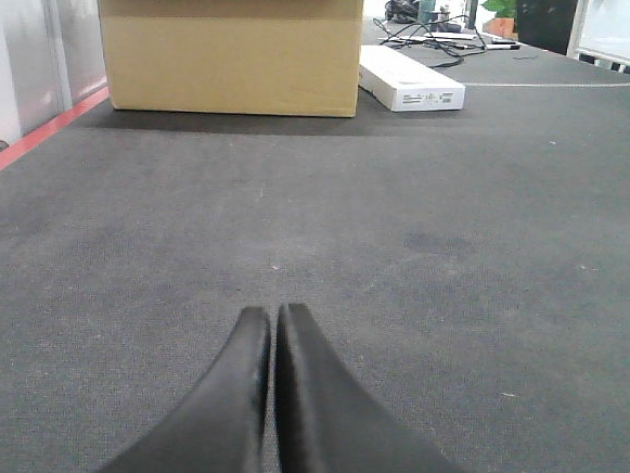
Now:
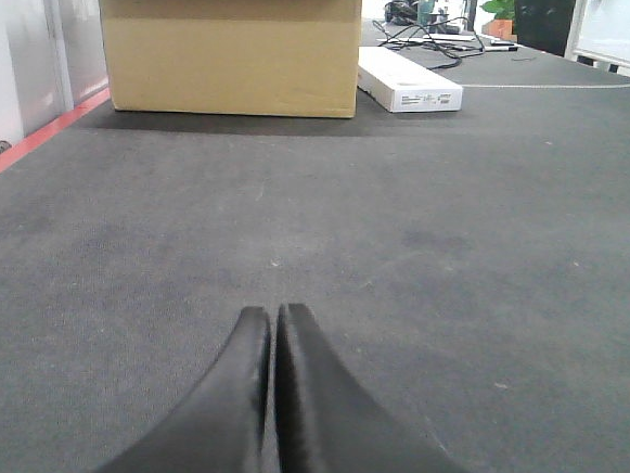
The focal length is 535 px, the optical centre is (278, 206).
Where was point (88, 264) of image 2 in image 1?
[84, 267]
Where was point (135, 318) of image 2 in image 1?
[132, 323]
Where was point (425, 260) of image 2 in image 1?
[429, 264]
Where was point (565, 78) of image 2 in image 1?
[567, 77]
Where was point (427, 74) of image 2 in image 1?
[429, 72]
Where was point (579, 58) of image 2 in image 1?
[581, 56]
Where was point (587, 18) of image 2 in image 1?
[589, 17]
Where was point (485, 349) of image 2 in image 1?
[491, 356]
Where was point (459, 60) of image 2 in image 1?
[460, 58]
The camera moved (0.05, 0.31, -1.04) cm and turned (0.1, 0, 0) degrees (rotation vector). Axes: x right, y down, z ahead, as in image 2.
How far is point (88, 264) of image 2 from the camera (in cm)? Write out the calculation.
Match in image 1: (84, 267)
Lens distortion: small
Corrected for the turn = (84, 267) rotated by (-0.1, 0, 0) degrees = (84, 268)
Shift in x = 84 - 88 = -4 px, too small to triangulate
Estimated depth ~ 48.9 cm
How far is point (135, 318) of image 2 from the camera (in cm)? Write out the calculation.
Match in image 1: (132, 323)
Lens distortion: small
Corrected for the turn = (132, 323) rotated by (-0.1, 0, 0) degrees = (132, 324)
Shift in y = 324 - 318 = 6 px, too small to triangulate
Estimated depth ~ 41.2 cm
